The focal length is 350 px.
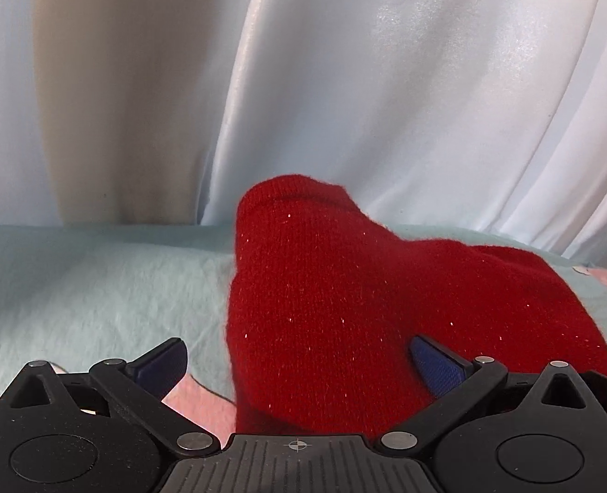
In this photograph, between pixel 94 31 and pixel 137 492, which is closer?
pixel 137 492

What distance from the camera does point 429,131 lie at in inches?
12.63

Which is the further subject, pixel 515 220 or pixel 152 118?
pixel 515 220

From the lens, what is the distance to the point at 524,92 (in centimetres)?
28.7

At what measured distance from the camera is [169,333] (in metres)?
0.195

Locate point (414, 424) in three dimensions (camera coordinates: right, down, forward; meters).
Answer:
(0.024, 0.038, 0.065)

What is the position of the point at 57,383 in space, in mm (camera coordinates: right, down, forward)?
(-65, 36, 70)

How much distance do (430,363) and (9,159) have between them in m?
0.384

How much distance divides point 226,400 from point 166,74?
24.6 centimetres

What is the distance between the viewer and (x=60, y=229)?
0.244m

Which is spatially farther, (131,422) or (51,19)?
(51,19)

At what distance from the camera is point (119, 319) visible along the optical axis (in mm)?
194

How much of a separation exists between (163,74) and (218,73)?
0.046 m

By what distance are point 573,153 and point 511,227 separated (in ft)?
0.455

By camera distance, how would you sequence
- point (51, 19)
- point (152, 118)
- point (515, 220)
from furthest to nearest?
point (515, 220) → point (152, 118) → point (51, 19)

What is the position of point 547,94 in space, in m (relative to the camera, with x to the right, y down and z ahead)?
(0.268, -0.169, 0.285)

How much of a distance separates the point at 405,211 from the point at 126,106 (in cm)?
31.0

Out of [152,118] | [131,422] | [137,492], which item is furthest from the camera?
[152,118]

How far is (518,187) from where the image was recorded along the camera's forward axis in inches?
14.84

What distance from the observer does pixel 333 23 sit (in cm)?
23.2

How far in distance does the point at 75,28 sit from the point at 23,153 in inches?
5.43

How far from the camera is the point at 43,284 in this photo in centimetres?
19.9

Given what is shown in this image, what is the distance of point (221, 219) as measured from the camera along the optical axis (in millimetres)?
340
